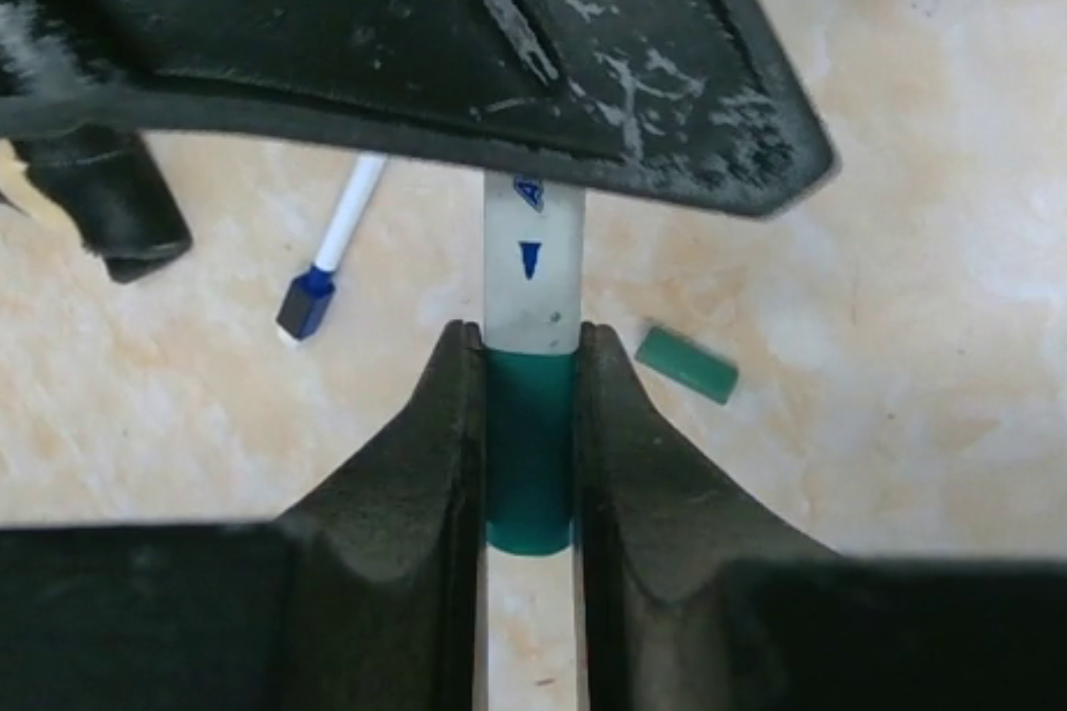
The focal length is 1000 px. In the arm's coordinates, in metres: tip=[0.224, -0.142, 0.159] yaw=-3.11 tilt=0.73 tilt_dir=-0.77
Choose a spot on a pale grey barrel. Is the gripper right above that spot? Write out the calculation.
Pale grey barrel: at (533, 276)
Where the gripper would land: (833, 126)
Offset right in the image ≈ 0.009 m, after correcting for the viewing angle (in raw pixels, the point is left of the landing spot)
Offset up in the image ≈ 0.021 m, after correcting for the viewing angle (in raw pixels, the point is below the landing spot)
Image right, in the arm's axes = (cos(yaw), sin(yaw)) = (cos(-3.11), sin(-3.11)) = (-1.000, -0.032)
Image up, in the arm's axes = (-sin(yaw), cos(yaw)) = (0.032, -1.000)
Move = offset right · image right + offset up · image up = 0.009 · (-1.000, -0.032) + 0.021 · (0.032, -1.000) = (-0.008, -0.021) m
Target = tip + move = (0.224, -0.142) + (-0.008, -0.021) = (0.216, -0.163) m
Distance to move = √((-0.008)² + (-0.021)²) = 0.022 m
Lined up (within 0.02 m)? 0.022 ≥ 0.02, so no
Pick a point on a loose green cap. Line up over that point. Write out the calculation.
Loose green cap: at (686, 362)
Where the gripper would land: (833, 126)
Offset right in the image ≈ -0.033 m
Offset up in the image ≈ -0.076 m
Image right, in the arm's axes = (cos(yaw), sin(yaw)) = (cos(-3.11), sin(-3.11)) = (-1.000, -0.032)
Image up, in the arm's axes = (-sin(yaw), cos(yaw)) = (0.032, -1.000)
Move = offset right · image right + offset up · image up = -0.033 · (-1.000, -0.032) + (-0.076) · (0.032, -1.000) = (0.031, 0.077) m
Target = tip + move = (0.224, -0.142) + (0.031, 0.077) = (0.255, -0.065) m
Distance to move = √(0.031² + 0.077²) = 0.083 m
Lined up before moving (within 0.02 m)? 0.083 ≥ 0.02, so no
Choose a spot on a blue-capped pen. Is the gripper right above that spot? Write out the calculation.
Blue-capped pen: at (329, 260)
Where the gripper would land: (833, 126)
Offset right in the image ≈ -0.169 m
Offset up in the image ≈ -0.071 m
Image right, in the arm's axes = (cos(yaw), sin(yaw)) = (cos(-3.11), sin(-3.11)) = (-1.000, -0.032)
Image up, in the arm's axes = (-sin(yaw), cos(yaw)) = (0.032, -1.000)
Move = offset right · image right + offset up · image up = -0.169 · (-1.000, -0.032) + (-0.071) · (0.032, -1.000) = (0.167, 0.076) m
Target = tip + move = (0.224, -0.142) + (0.167, 0.076) = (0.391, -0.066) m
Distance to move = √(0.167² + 0.076²) = 0.183 m
Lined up (within 0.02 m)? 0.183 ≥ 0.02, so no
